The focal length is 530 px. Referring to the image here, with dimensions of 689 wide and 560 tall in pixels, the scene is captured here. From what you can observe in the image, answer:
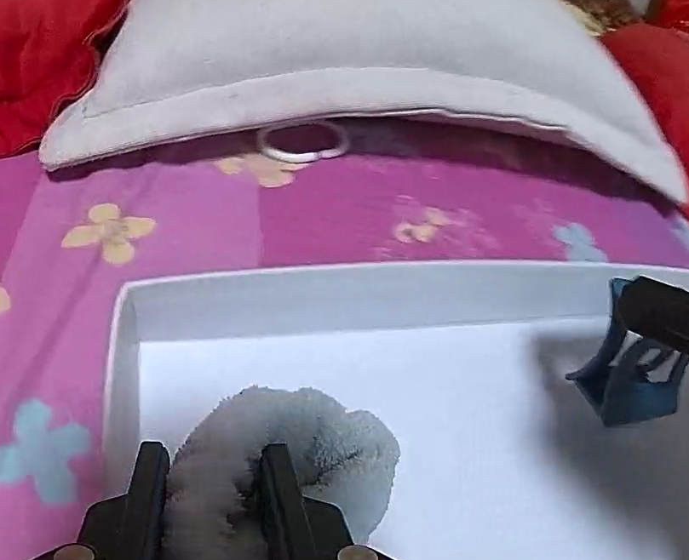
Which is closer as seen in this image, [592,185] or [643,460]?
[643,460]

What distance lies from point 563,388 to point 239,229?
0.542 ft

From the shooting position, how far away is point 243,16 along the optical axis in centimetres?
24.1

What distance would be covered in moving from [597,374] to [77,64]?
29.1cm

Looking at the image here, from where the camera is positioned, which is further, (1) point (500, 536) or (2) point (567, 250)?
(2) point (567, 250)

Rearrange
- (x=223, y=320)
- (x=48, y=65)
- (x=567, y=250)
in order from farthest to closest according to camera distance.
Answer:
(x=567, y=250)
(x=48, y=65)
(x=223, y=320)

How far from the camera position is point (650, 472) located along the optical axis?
207 mm

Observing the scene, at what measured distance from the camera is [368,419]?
137 millimetres

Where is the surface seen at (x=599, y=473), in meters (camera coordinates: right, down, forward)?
(0.116, 0.077, 0.199)

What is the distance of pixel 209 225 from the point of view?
23.4 centimetres

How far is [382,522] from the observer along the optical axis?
164 mm

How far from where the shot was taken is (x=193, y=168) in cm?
25.6

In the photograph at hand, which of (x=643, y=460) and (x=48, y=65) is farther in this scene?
(x=48, y=65)

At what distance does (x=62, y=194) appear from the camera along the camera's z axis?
0.23 metres

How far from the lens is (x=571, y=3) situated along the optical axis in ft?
2.59

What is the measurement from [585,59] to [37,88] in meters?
0.34

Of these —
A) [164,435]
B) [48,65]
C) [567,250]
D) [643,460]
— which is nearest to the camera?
[164,435]

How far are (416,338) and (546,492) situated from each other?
84 millimetres

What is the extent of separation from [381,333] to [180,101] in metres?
0.14

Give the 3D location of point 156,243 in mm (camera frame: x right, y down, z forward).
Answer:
(-81, -17, 219)

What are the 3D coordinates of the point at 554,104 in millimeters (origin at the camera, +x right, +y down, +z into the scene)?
(131, -106, 288)

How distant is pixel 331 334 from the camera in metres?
0.21

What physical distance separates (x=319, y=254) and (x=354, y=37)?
115 mm
